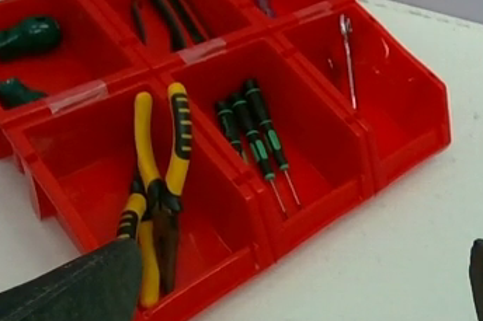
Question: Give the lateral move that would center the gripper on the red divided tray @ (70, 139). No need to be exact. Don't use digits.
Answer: Left nineteen centimetres

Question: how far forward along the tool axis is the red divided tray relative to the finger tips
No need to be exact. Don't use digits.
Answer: Twenty-one centimetres

